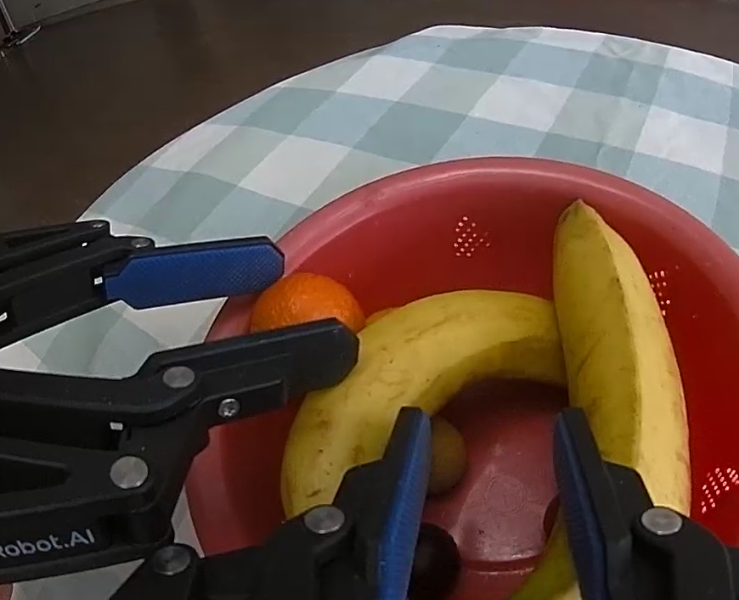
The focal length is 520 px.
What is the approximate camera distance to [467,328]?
0.517ft

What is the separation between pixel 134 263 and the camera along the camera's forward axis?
0.151 m

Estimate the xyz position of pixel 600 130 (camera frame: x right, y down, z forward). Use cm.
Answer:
(13.5, -10.4, 27.9)

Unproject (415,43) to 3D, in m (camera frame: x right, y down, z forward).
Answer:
(0.030, -0.209, 0.390)

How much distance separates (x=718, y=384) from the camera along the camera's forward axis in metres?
0.141

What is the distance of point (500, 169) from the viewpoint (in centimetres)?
19.7

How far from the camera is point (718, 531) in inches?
4.38

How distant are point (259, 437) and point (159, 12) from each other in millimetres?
2992

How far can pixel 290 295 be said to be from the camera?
6.57 inches

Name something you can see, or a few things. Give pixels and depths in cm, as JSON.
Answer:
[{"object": "orange", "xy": [307, 298], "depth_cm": 16.6}, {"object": "curved banana", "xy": [438, 349], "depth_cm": 15.1}, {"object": "dark round fruit", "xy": [438, 561], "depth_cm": 15.0}, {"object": "brownish fruit", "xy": [447, 455], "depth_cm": 16.4}]

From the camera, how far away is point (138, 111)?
5.414 feet

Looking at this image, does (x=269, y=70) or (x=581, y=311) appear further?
(x=269, y=70)

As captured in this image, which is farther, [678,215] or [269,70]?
[269,70]

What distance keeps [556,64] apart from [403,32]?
1294mm

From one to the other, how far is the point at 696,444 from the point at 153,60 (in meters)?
2.324

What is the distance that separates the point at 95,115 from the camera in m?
1.776

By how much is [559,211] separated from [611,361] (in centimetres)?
8.0

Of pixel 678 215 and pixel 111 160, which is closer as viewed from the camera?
pixel 678 215
